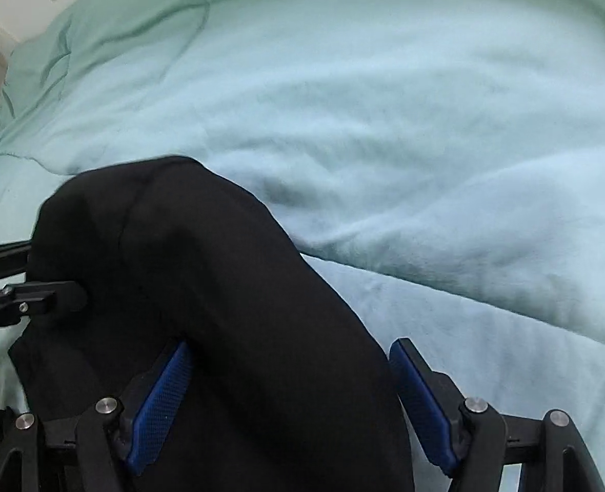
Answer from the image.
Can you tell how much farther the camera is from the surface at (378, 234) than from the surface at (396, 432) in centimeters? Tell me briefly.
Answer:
Roughly 5.9 centimeters.
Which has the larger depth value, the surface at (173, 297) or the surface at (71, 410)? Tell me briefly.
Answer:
The surface at (71, 410) is further.
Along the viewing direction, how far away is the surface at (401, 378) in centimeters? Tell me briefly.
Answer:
About 10.3 centimeters from the camera.
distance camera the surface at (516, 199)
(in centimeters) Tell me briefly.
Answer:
Approximately 13.4 centimeters.
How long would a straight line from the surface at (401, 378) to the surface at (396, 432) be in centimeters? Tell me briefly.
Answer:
Estimated: 2.0 centimeters.
